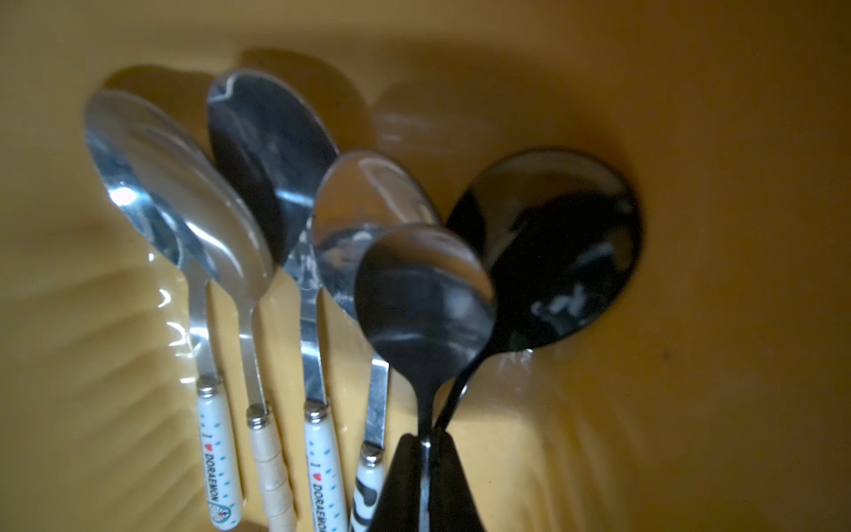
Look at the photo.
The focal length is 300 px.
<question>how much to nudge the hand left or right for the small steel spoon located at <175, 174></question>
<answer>6.1cm left</answer>
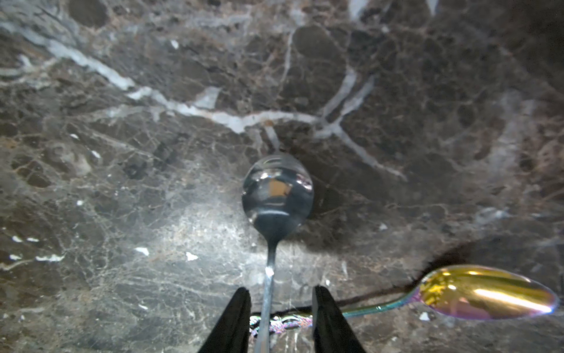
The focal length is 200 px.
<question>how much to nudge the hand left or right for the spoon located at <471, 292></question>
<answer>10.3cm right</answer>
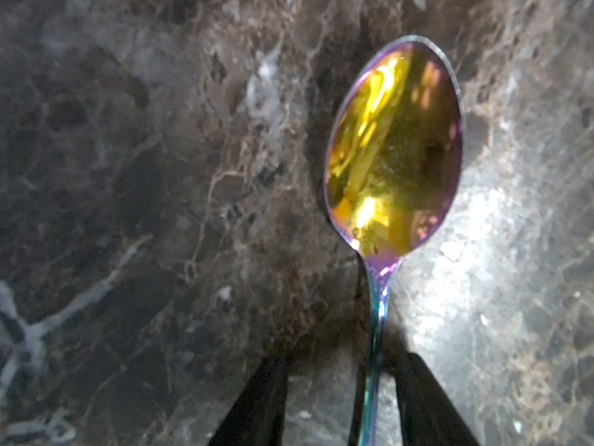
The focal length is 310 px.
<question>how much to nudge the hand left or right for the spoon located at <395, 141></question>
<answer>1.5cm right</answer>
